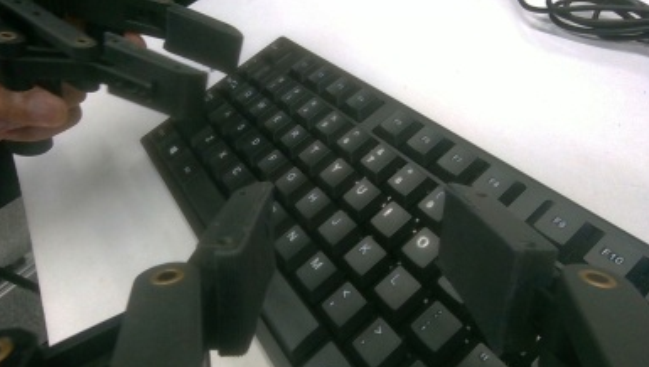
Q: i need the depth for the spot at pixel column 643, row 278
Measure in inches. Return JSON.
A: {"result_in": 5}
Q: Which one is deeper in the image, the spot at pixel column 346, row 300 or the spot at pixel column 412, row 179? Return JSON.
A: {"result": "spot at pixel column 412, row 179"}
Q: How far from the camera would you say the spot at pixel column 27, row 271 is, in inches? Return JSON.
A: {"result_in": 43}
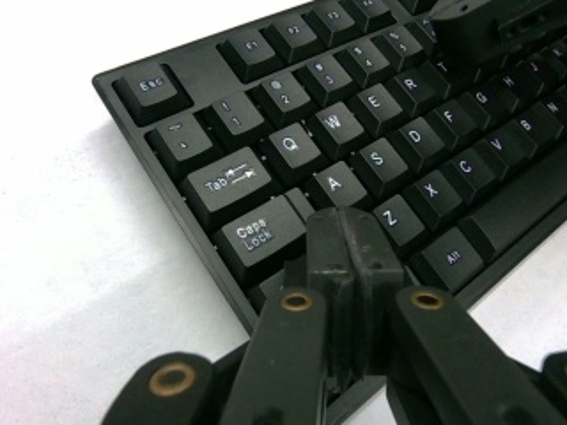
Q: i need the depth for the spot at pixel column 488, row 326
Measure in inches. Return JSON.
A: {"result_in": 5}
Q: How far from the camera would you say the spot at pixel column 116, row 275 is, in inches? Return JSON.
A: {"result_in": 5}
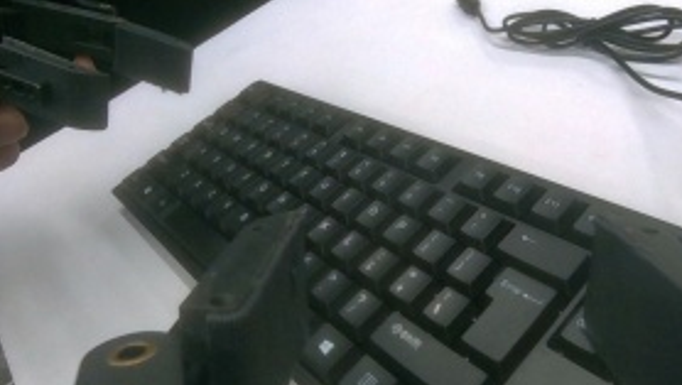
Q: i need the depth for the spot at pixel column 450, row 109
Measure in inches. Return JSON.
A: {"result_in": 13}
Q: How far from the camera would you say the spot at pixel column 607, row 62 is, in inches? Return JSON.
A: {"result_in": 12}
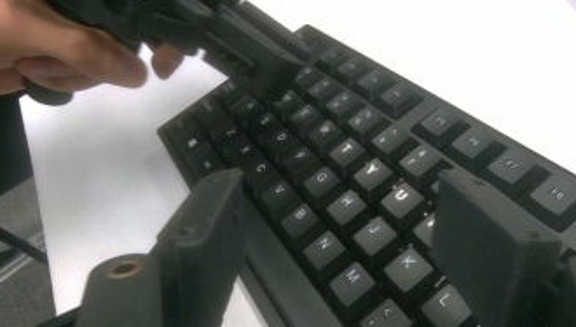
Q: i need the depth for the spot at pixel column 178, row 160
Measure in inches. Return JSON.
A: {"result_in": 9}
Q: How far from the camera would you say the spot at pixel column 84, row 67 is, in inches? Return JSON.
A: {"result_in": 7}
